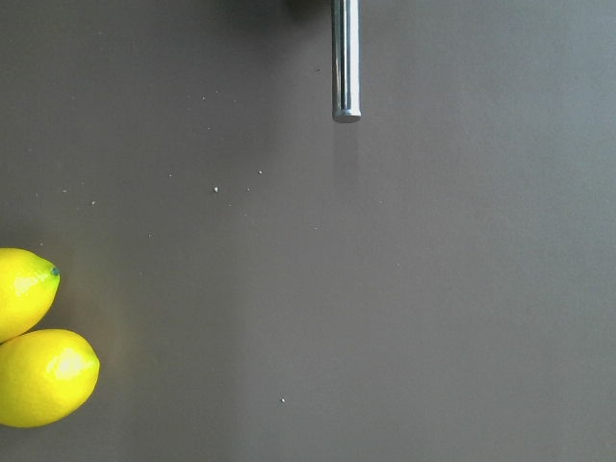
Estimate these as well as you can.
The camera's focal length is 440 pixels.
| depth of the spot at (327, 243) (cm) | 35 |
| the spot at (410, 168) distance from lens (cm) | 35 |
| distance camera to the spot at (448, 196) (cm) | 35 |
